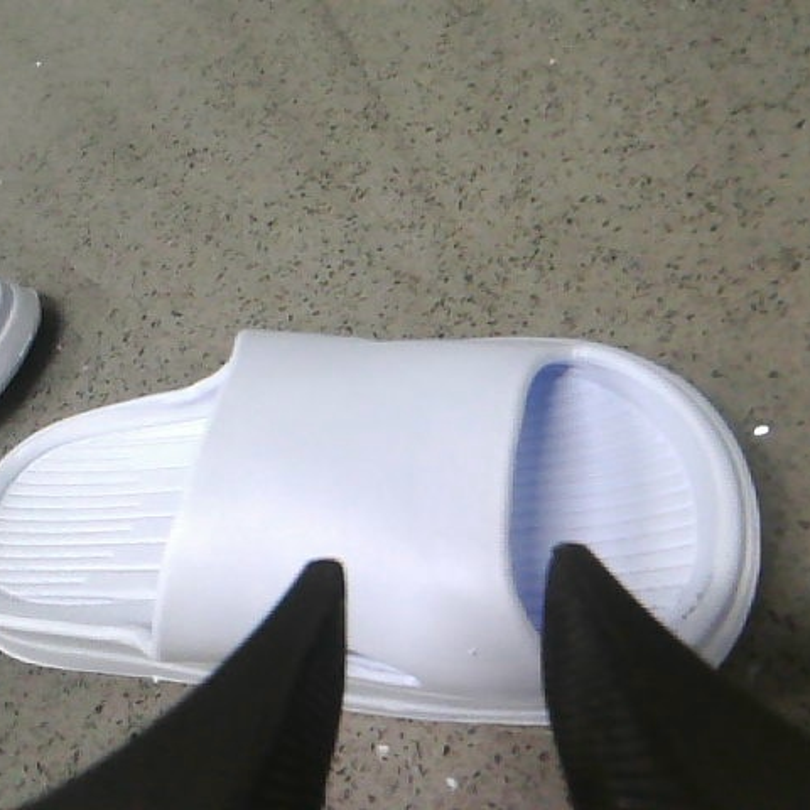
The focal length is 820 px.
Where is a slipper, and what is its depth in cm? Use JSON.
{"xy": [130, 540], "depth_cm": 23.7}
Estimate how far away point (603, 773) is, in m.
0.09
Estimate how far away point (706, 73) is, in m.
0.28
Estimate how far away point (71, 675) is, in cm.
25.5
